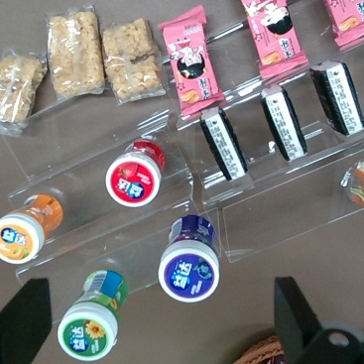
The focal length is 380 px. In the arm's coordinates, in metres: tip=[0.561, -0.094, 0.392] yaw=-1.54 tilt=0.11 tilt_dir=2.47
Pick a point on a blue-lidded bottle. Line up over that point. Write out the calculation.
Blue-lidded bottle: pixel (189, 268)
Spot straight below the gripper: (203, 128)
Gap right in the picture ~ -0.005 m
Gap up in the picture ~ -0.089 m
Picture right, in the arm's axes = (cos(yaw), sin(yaw)) = (cos(-1.54), sin(-1.54)) = (0.031, -1.000)
Picture up, in the arm's axes = (-sin(yaw), cos(yaw)) = (1.000, 0.031)
Move = gap right * picture right + gap up * picture up = -0.005 * (0.031, -1.000) + (-0.089) * (1.000, 0.031) = (-0.089, 0.002) m
Goal = tip + move = (0.561, -0.094) + (-0.089, 0.002) = (0.472, -0.092) m
Distance to move = sqrt((-0.089)**2 + 0.002**2) = 0.089 m
Lined up to begin with (within 0.02 m)? 0.089 >= 0.02, so no
